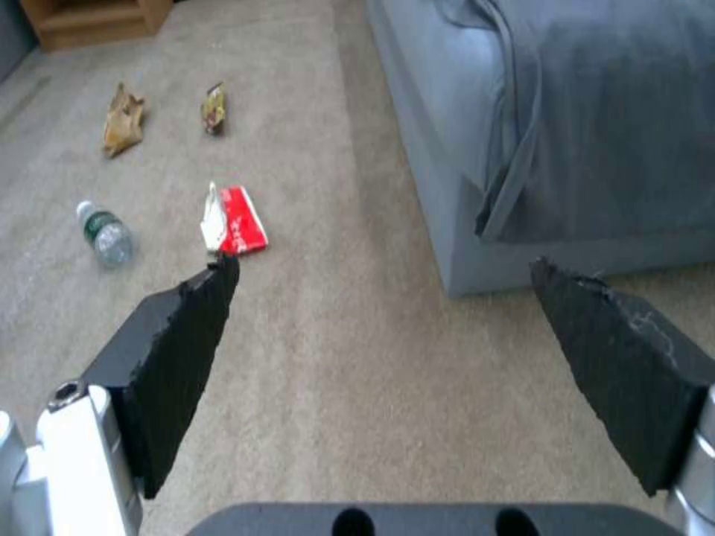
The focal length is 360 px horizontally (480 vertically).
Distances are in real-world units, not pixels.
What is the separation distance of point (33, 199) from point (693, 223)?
1.186m

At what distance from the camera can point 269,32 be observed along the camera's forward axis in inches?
51.03

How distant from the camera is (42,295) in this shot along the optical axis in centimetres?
63.3

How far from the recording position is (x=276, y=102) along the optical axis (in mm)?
980

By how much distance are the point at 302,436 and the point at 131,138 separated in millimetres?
777

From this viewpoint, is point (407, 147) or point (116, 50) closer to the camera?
point (407, 147)

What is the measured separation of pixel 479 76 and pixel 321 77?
2.594ft

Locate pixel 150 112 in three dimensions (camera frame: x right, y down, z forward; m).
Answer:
(-0.585, -0.333, 1.006)

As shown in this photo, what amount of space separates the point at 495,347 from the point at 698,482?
45.9 cm

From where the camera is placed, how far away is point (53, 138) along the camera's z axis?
3.157ft

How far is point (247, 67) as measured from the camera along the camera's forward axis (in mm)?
1130

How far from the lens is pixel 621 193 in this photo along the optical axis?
0.388 metres

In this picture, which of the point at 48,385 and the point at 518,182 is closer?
the point at 518,182

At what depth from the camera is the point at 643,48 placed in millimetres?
331

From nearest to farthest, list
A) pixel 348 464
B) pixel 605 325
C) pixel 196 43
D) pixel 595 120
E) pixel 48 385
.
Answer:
pixel 605 325, pixel 595 120, pixel 348 464, pixel 48 385, pixel 196 43

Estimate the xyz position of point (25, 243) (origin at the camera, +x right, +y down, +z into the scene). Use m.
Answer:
(-0.666, -0.040, 0.716)

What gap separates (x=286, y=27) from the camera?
1.302 meters

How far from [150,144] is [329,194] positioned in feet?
1.673

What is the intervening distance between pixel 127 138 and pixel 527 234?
0.930 metres

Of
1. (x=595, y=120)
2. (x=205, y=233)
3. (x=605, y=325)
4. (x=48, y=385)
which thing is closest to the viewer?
(x=605, y=325)

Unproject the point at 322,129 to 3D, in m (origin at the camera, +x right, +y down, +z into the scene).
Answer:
(-0.092, -0.257, 0.881)

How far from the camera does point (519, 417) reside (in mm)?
452

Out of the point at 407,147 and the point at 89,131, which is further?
the point at 89,131
